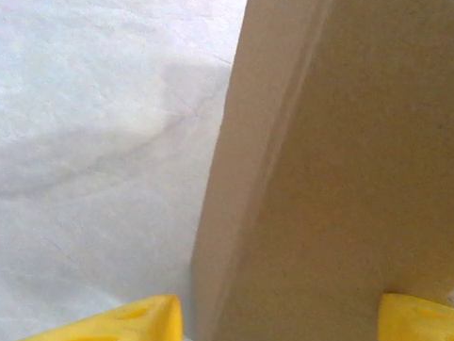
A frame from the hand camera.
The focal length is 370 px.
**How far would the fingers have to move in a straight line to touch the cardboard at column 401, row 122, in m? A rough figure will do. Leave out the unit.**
0.06

